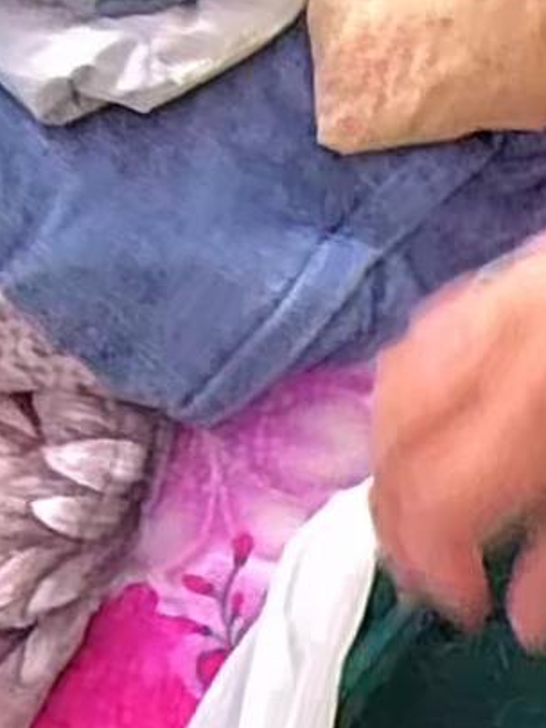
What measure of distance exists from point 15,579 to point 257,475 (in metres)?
0.14

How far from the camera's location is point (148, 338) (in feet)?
2.33

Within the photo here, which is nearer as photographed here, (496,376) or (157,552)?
(496,376)

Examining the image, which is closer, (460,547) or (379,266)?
(460,547)

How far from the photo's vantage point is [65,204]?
69.9 cm

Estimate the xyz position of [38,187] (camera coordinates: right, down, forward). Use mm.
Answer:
(-127, -95, 722)

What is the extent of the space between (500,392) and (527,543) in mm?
42

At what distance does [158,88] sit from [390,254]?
163 millimetres

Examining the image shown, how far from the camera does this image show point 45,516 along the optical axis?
692 mm

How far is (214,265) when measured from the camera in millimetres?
707

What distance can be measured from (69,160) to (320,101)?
144mm

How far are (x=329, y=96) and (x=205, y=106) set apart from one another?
70mm

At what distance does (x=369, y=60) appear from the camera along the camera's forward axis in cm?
73.1

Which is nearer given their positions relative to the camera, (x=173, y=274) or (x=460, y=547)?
(x=460, y=547)

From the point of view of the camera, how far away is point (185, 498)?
0.74 meters

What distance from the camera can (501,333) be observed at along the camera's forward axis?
0.33m

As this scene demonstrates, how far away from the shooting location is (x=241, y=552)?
0.73 m

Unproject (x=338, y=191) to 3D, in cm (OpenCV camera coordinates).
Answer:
(3.7, -9.8, 75.3)

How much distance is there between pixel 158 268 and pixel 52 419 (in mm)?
97

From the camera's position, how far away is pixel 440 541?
342mm

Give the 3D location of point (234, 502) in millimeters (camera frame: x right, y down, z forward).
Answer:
(-21, 74, 741)
